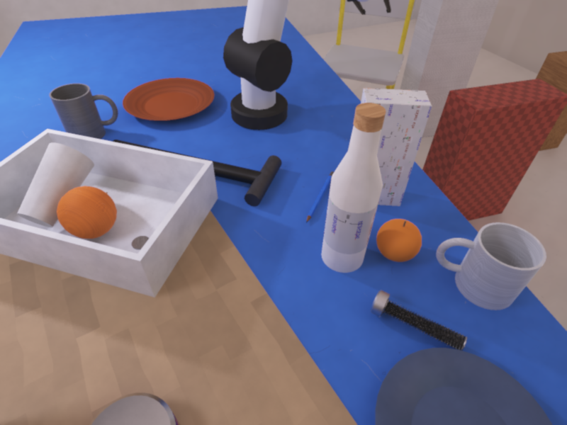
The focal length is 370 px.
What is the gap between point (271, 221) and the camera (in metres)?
0.58

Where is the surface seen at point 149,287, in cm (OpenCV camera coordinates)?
(-16.7, 9.4, 46.6)

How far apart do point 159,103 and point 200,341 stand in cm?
59.4

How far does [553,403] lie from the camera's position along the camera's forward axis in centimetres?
39.6

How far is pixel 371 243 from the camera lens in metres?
0.55

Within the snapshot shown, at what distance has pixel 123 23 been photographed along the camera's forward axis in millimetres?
1225

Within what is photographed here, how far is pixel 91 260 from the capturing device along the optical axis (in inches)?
18.16

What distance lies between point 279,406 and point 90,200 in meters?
0.35

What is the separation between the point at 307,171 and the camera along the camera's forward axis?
26.64 inches

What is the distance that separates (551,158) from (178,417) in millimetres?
2630

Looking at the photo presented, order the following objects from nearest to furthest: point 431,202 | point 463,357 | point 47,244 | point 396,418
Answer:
point 396,418 → point 463,357 → point 47,244 → point 431,202

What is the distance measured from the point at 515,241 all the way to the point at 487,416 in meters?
0.21

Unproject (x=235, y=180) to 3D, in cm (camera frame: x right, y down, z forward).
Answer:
(-8.4, -5.5, 65.4)

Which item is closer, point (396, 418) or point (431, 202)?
point (396, 418)

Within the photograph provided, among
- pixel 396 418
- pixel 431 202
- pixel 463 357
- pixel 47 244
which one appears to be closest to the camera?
pixel 396 418

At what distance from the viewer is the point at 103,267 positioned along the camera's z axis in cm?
46.5

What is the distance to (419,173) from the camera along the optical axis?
2.220ft

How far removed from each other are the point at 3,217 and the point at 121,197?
171mm

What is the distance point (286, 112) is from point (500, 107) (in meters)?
1.03

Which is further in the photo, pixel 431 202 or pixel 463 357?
pixel 431 202

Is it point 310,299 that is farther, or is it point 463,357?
point 310,299

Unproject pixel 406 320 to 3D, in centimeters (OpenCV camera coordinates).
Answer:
(14.6, 12.9, 44.4)

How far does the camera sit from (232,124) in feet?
2.58
